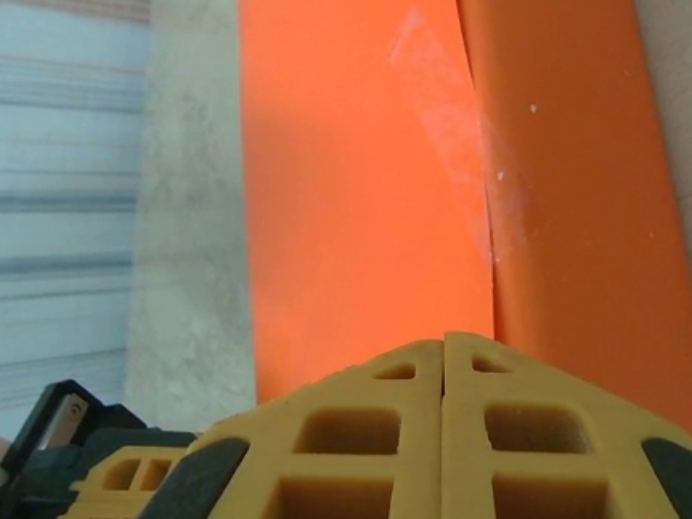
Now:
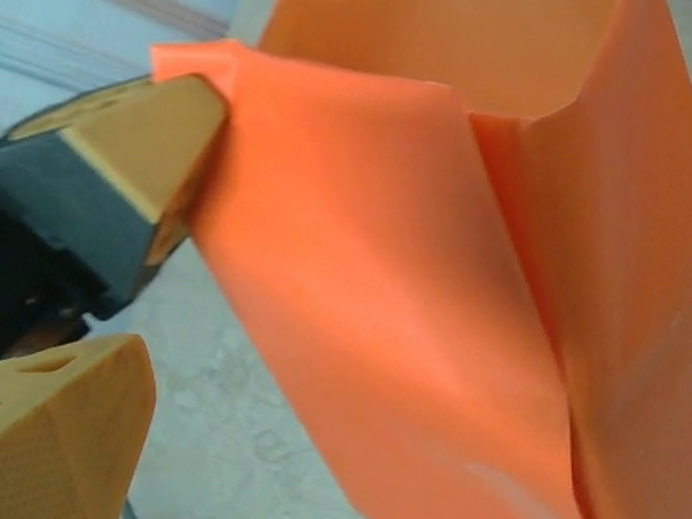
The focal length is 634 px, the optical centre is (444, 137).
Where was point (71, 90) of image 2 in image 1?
[10, 103]
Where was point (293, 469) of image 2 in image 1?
hidden
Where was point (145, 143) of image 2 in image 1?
out of view
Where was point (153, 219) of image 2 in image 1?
moved
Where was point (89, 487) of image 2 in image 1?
on the gripper
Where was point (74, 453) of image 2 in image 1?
on the gripper
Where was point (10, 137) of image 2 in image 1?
moved
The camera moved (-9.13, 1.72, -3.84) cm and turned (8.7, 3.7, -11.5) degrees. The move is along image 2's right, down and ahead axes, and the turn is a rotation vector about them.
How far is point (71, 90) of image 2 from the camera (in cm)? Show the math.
In image 1: (10, 103)
Lens distortion: small
With the camera's turn undone = (10, 103) rotated by (-8.7, -3.7, 11.5) degrees = (-43, 106)
Disparity in x = -43 − 71 = -114 px
Pixels from centre = -43 − 444 = -487 px
Depth = (focal length × move right − pixels from centre × move ahead) / disparity = (634 × (-9.13) − (-487) × (-3.84)) / (-114) = (-5788.42 − 1870.08) / (-114) = -7658.5 / (-114) = 67.2 cm
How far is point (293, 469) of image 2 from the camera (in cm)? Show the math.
In image 1: hidden, so can't triangulate
Depth ≈ 40.4 cm
